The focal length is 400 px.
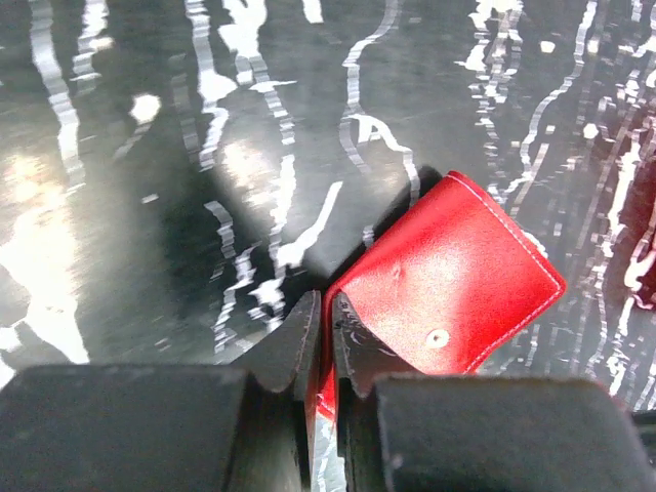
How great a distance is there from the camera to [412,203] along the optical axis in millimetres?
158

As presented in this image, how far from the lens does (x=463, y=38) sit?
14.7 centimetres

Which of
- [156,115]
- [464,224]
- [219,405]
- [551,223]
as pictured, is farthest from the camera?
[551,223]

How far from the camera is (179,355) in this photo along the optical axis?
0.455 ft

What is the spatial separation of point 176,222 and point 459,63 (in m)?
0.117

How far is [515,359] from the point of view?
21.1 cm

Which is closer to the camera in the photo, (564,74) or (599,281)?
(564,74)

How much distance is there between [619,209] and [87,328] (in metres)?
0.249

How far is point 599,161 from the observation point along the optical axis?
193mm

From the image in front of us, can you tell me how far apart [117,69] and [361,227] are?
3.63 inches

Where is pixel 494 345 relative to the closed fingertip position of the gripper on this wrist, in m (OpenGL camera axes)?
(0.068, -0.019, -0.011)

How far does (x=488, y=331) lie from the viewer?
0.519 ft

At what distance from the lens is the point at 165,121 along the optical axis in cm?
11.7

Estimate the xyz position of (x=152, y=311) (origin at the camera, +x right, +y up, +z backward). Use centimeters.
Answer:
(-5.8, -2.0, -13.1)

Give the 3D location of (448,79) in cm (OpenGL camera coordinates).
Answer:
(4.5, 6.4, -14.9)

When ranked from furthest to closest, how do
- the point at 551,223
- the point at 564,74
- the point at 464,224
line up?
the point at 551,223, the point at 564,74, the point at 464,224

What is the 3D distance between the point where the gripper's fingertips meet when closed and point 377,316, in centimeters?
2.2

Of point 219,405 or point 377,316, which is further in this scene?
point 377,316

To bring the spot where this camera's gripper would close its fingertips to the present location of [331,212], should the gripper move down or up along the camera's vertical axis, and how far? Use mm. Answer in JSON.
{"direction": "up", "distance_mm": 33}

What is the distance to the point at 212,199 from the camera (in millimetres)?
128

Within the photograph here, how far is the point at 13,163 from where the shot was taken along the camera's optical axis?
0.106 meters

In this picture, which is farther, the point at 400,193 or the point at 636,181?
the point at 636,181

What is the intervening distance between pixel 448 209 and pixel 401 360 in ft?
0.258

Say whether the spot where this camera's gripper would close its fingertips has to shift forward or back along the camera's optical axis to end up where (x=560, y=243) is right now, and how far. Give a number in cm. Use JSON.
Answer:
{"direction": "forward", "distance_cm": 5.0}

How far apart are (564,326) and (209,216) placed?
199 mm

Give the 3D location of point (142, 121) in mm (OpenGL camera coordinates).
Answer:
(-54, 37, -115)
